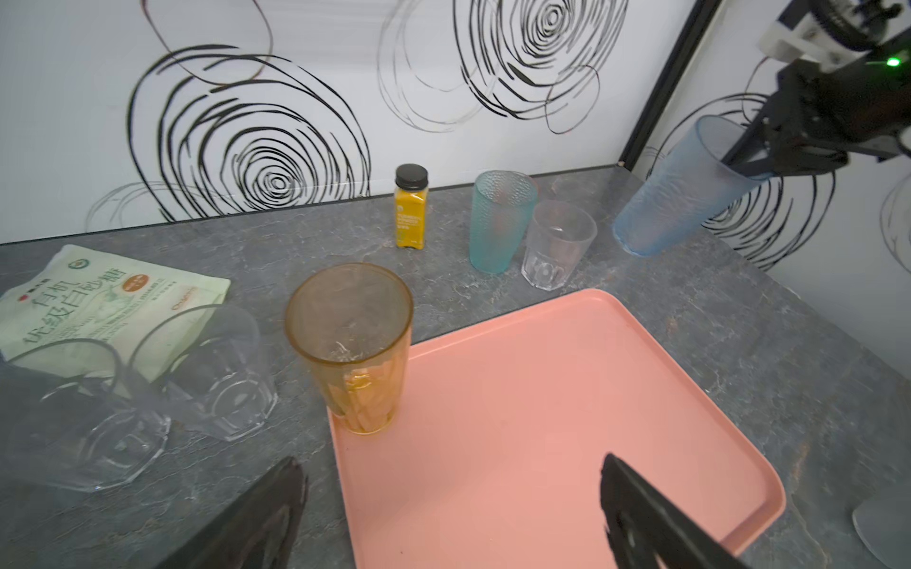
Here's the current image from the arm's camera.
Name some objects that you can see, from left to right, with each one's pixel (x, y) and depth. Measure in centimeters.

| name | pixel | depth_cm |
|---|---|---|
| yellow bottle | [411, 192] | 40.8 |
| pink tray | [501, 435] | 31.1 |
| clear plastic cup | [566, 224] | 44.4 |
| clear plastic cup | [692, 185] | 32.3 |

